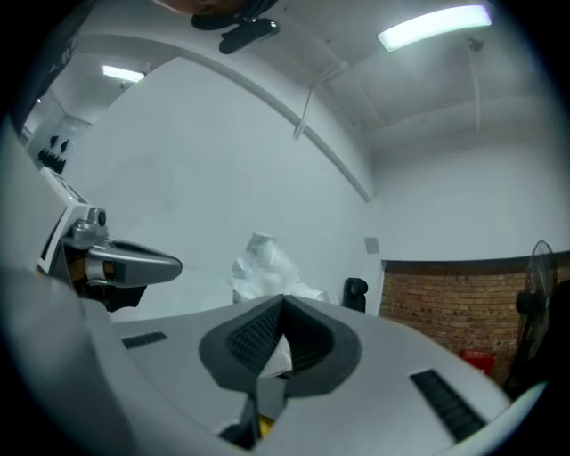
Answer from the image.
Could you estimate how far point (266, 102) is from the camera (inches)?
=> Estimated at 28.6 in.
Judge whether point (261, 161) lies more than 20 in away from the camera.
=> Yes.
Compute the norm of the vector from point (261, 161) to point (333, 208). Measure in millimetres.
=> My estimate is 689 mm.
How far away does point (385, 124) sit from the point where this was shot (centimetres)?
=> Its depth is about 136.6 cm.
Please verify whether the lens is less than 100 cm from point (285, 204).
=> Yes.
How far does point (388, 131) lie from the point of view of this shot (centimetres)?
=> It's about 143.5 cm away.
